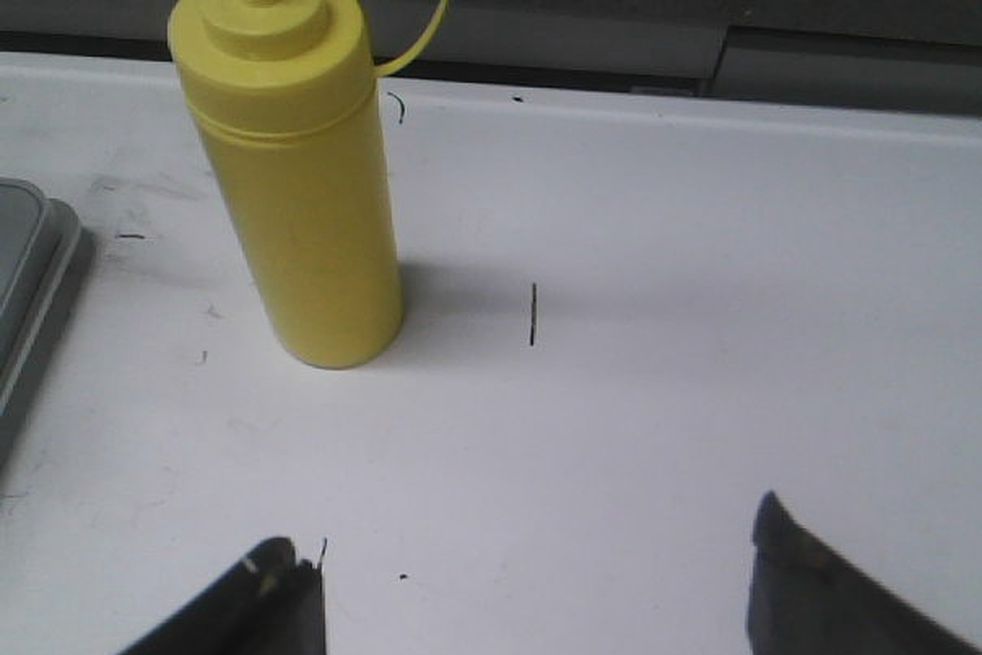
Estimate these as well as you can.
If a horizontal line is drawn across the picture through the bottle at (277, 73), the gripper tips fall below it.
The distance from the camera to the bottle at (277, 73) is 24.0 centimeters.
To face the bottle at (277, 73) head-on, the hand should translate 7.5 centimeters to the left and 7.0 centimeters up.
